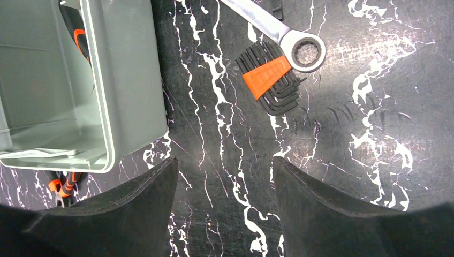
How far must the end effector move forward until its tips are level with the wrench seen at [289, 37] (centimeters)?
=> 13 centimeters
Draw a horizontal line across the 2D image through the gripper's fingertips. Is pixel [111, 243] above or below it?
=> below
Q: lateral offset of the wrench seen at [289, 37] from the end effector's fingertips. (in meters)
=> right: 0.06 meters
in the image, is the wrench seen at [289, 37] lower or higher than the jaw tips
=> higher
